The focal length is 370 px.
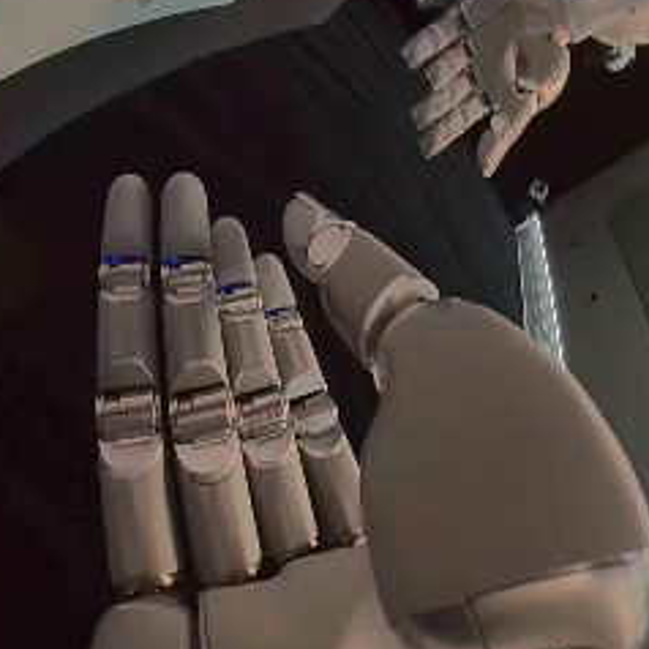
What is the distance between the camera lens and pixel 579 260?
209.2 cm

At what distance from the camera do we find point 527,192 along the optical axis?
266.7cm

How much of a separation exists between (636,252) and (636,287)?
271 mm

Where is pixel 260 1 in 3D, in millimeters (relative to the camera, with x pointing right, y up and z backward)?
(-89, 315, -388)

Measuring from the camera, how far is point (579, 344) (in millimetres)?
1721

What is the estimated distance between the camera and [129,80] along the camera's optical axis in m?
0.30

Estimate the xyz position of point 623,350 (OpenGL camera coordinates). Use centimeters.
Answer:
(150.0, -10.5, -146.2)

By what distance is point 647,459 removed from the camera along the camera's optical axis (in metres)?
1.09

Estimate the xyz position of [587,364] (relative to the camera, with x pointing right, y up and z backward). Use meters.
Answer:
(1.378, -0.169, -1.611)

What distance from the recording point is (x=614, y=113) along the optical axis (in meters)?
2.17

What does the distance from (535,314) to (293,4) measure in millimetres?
2077

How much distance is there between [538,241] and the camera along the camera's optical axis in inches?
98.57

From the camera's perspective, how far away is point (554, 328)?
6.392 feet

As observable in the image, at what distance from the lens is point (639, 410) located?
48.62 inches
